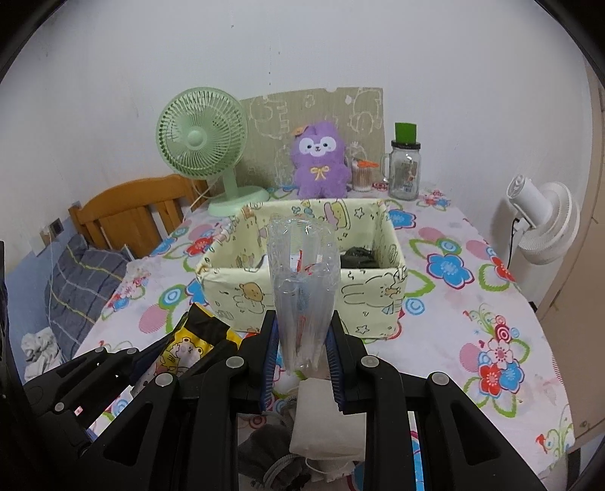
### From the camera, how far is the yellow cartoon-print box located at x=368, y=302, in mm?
196

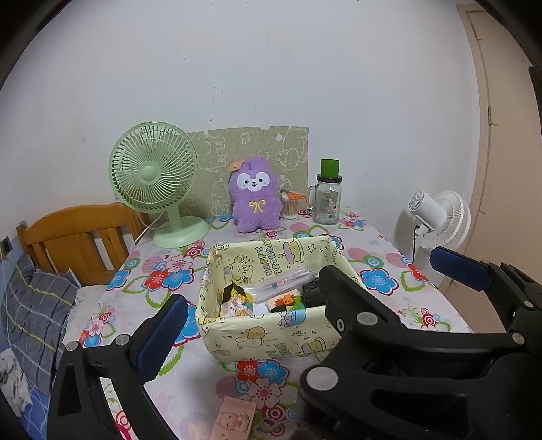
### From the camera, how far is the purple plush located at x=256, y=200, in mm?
549

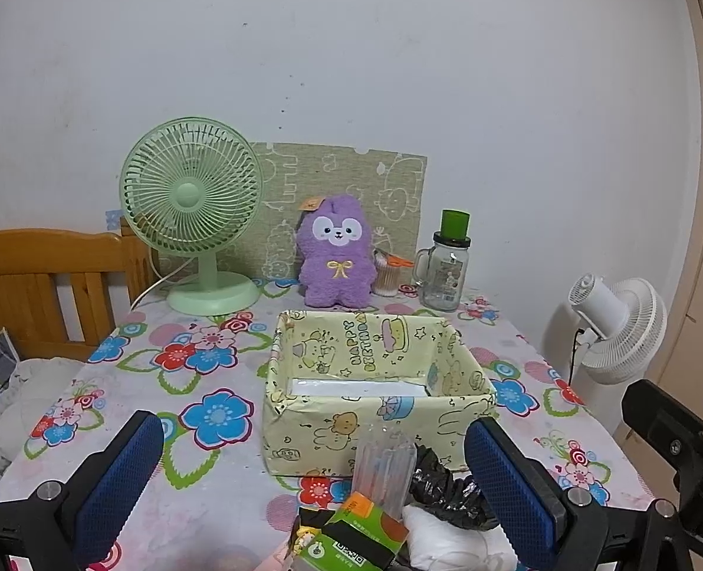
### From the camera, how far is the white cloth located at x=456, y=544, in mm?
199

